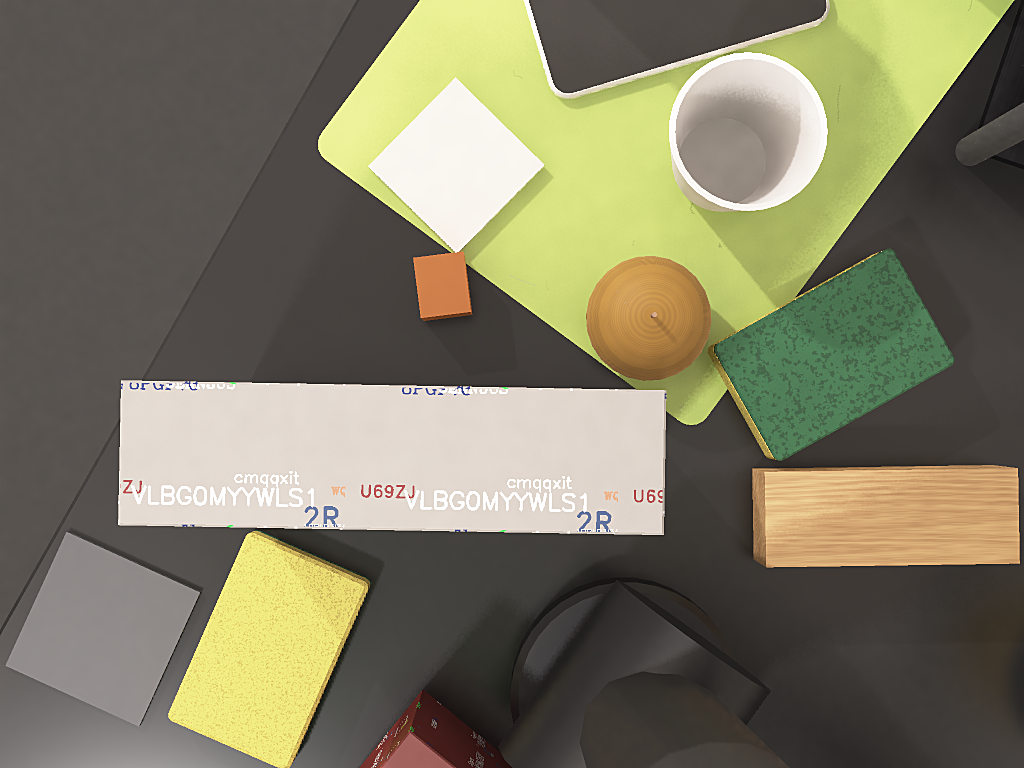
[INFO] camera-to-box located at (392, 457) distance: 26 inches.
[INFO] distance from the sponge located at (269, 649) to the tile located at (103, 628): 4 inches.
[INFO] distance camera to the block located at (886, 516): 36 inches.
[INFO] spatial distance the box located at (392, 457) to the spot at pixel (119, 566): 14 inches.
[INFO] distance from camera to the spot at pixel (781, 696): 38 inches.
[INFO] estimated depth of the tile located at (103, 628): 38 inches.
